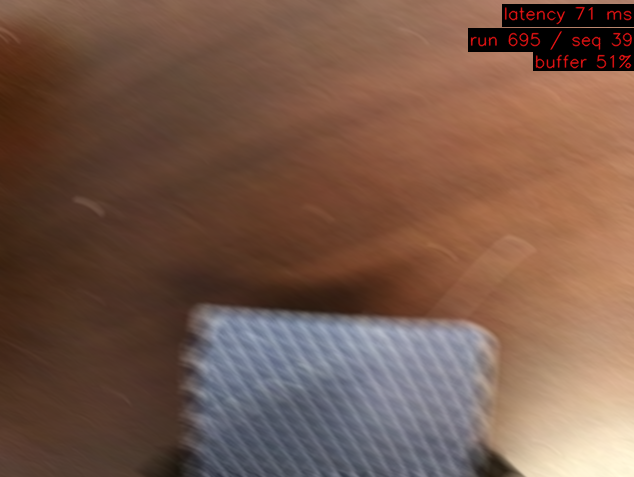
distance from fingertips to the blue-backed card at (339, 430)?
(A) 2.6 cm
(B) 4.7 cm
A

